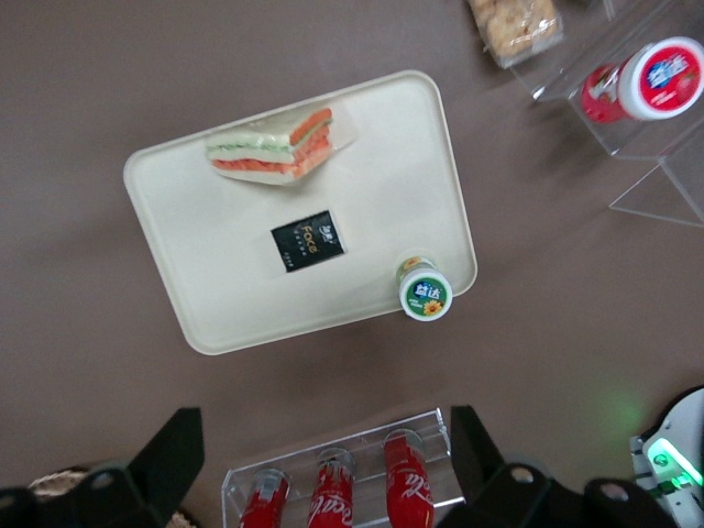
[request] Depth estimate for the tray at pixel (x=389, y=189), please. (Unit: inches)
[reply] 19.7
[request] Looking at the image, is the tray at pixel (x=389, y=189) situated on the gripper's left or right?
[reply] right
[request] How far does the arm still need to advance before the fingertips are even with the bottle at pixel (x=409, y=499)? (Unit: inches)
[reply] 10.6
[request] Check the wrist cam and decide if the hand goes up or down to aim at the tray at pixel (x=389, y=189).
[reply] up
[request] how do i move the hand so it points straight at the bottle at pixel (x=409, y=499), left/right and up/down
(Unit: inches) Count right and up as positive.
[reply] (2.6, -9.3)
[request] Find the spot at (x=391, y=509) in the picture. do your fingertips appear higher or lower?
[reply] higher
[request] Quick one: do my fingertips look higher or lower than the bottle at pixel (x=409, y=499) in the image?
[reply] higher
